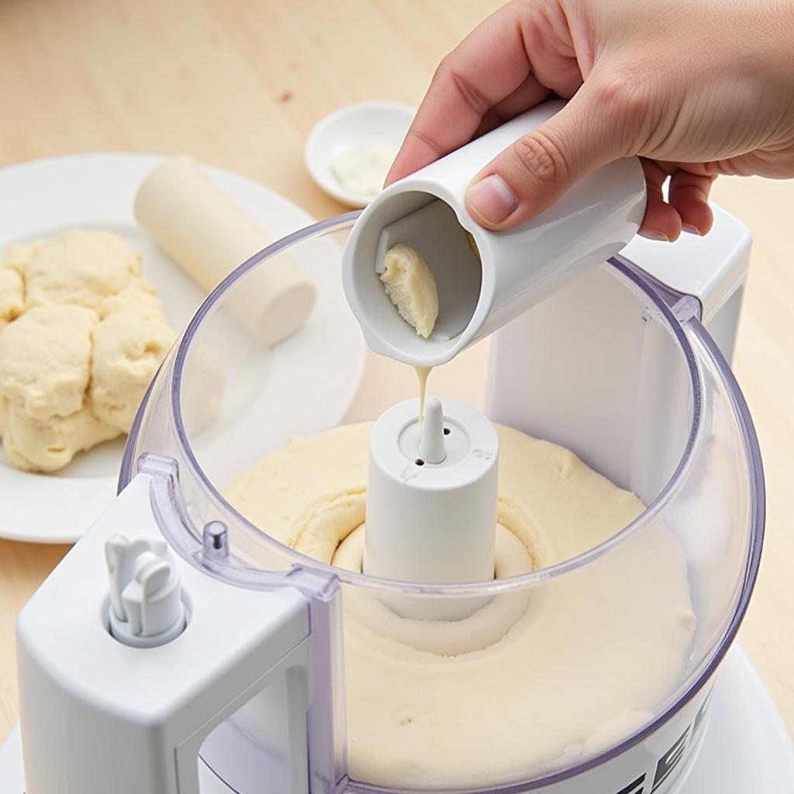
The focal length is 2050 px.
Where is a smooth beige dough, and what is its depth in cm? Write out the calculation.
Pixel: (504, 647)
Edge pixels: (225, 491), (672, 688)
Size in the image = √((672 - 225)² + (688 - 491)²) = 488 px
Real size ≈ 15.3 cm
Depth = focal length · real size / size in the image = 2050 · 15.3 / 488 = 64.3 cm
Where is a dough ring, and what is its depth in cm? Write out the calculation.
Pixel: (430, 636)
Edge pixels: (292, 543), (528, 603)
Size in the image = √((528 - 292)² + (603 - 543)²) = 244 px
Real size ≈ 8.3 cm
Depth = focal length · real size / size in the image = 2050 · 8.3 / 244 = 69.7 cm
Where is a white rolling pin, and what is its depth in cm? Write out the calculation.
Pixel: (223, 249)
Edge pixels: (150, 174), (299, 326)
Size in the image = √((299 - 150)² + (326 - 174)²) = 213 px
Real size ≈ 9.4 cm
Depth = focal length · real size / size in the image = 2050 · 9.4 / 213 = 90.5 cm
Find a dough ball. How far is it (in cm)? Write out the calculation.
Pixel: (126, 364)
Edge pixels: (106, 422), (139, 316)
Size in the image = √((139 - 106)² + (422 - 316)²) = 111 px
Real size ≈ 4.6 cm
Depth = focal length · real size / size in the image = 2050 · 4.6 / 111 = 85.0 cm
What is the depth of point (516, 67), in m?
0.716
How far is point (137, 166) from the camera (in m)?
0.962
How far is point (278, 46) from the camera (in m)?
1.038
